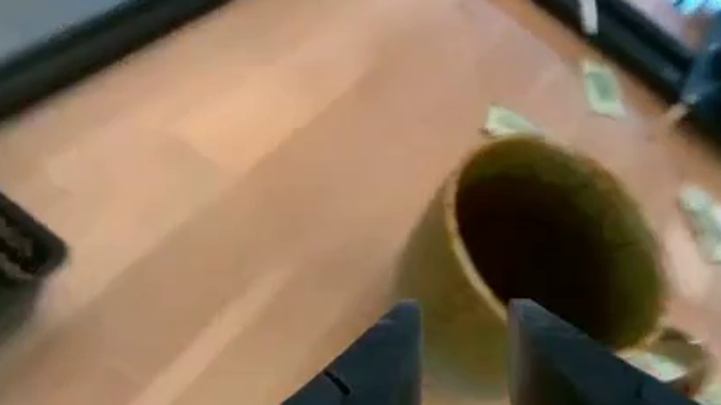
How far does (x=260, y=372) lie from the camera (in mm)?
271

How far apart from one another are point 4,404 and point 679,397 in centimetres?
25.5

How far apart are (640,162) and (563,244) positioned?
0.731 ft

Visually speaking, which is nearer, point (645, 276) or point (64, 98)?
point (645, 276)

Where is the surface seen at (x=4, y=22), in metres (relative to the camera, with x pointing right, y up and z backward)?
(-0.829, 0.420, -1.401)

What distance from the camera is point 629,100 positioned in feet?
1.600

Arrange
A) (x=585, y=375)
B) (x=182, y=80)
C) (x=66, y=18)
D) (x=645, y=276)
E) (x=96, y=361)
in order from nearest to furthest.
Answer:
(x=585, y=375) < (x=645, y=276) < (x=96, y=361) < (x=182, y=80) < (x=66, y=18)

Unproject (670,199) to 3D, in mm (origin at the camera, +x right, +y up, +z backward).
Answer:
(242, 2, -433)

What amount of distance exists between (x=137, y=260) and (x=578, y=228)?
21.1 cm

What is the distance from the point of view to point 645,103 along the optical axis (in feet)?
1.614

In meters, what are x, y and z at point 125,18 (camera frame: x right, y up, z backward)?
(-0.135, 0.106, -0.343)

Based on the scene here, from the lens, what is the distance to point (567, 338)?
83mm

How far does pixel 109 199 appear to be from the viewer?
29.6 centimetres

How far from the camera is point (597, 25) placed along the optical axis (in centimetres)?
50.6

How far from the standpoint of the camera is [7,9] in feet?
4.678

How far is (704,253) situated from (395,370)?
1.388 ft

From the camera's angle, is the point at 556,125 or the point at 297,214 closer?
the point at 297,214

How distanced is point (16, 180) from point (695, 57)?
545 millimetres

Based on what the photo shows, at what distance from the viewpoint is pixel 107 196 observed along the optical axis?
29.7 cm

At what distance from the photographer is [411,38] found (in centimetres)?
44.1

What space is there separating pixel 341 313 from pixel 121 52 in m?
0.199

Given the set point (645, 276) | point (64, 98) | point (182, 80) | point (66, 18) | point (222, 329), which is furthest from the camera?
point (66, 18)
